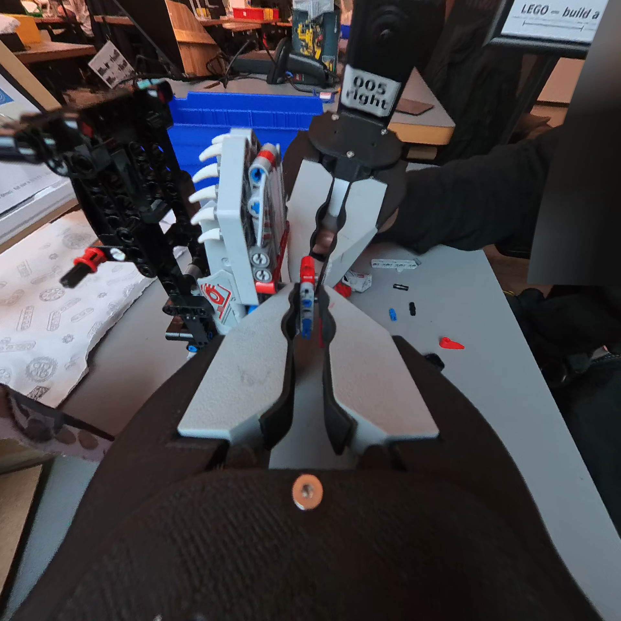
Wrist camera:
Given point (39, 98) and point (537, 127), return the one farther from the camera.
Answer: point (537, 127)
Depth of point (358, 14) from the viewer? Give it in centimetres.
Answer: 14.4cm
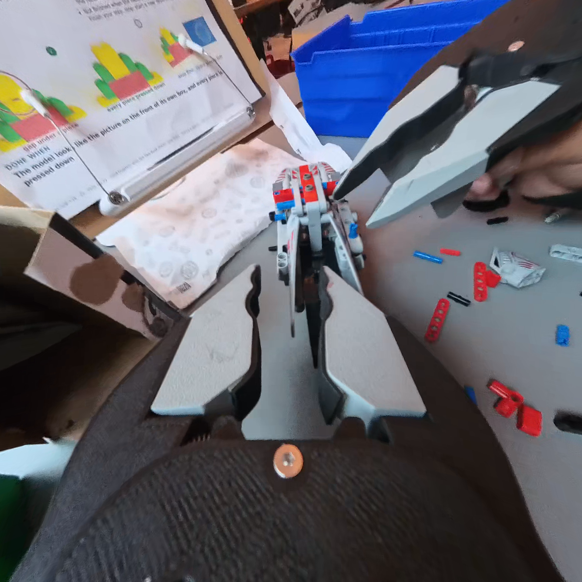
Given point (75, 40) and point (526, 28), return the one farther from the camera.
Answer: point (75, 40)
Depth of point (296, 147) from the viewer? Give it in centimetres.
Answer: 37.0cm
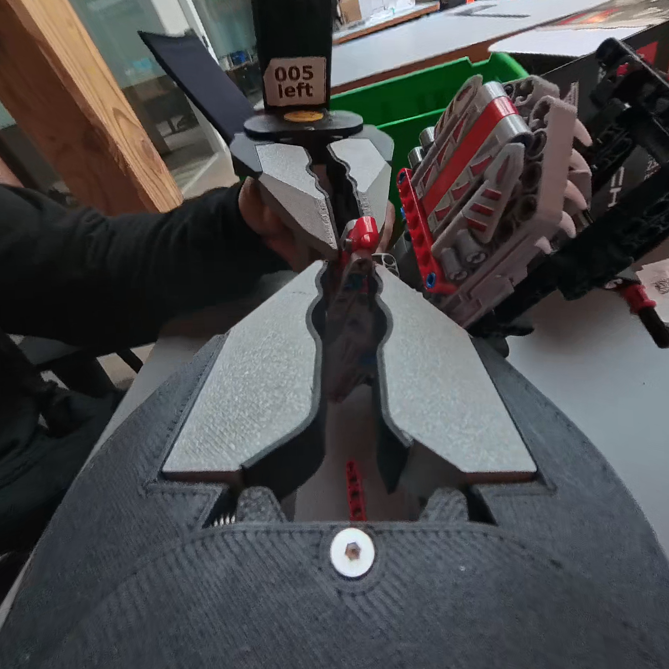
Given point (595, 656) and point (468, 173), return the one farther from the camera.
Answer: point (468, 173)
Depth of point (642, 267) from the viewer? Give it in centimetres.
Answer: 23.4cm
